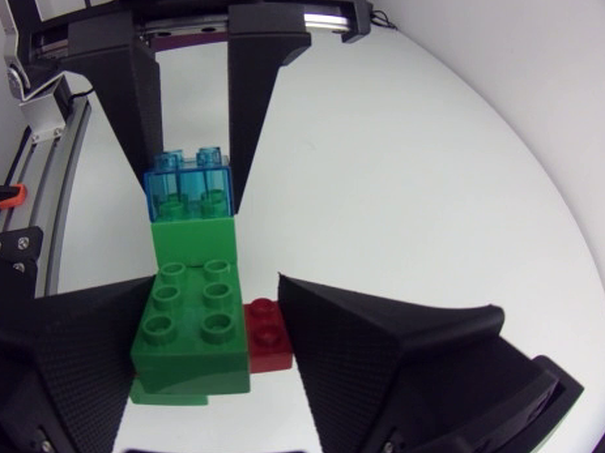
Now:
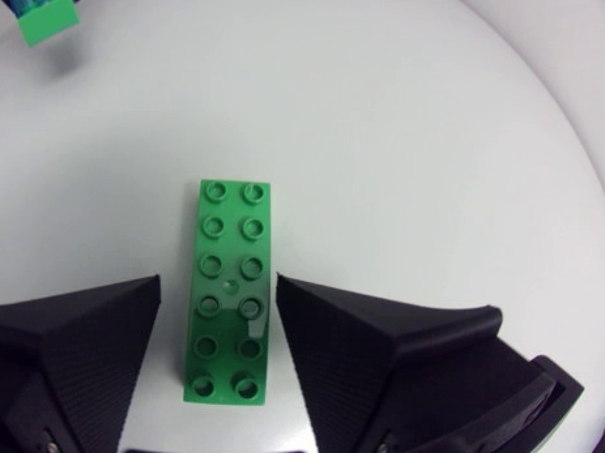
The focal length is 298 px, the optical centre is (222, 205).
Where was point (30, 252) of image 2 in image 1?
hidden
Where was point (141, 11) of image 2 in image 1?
[289, 175]
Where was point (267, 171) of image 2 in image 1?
hidden
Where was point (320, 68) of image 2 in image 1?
[408, 269]
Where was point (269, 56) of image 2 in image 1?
[377, 255]
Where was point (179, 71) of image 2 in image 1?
[316, 256]
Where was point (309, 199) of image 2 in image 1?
hidden
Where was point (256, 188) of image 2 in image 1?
hidden
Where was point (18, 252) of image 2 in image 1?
hidden
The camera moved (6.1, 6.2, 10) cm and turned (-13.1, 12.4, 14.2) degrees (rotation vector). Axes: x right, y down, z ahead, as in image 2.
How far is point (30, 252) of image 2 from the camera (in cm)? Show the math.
Match in image 1: hidden, so can't triangulate
Estimated depth ~ 13.6 cm
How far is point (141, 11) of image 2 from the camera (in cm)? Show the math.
Match in image 1: (289, 175)
Lens distortion: too large to triangulate
Estimated depth ~ 22.8 cm
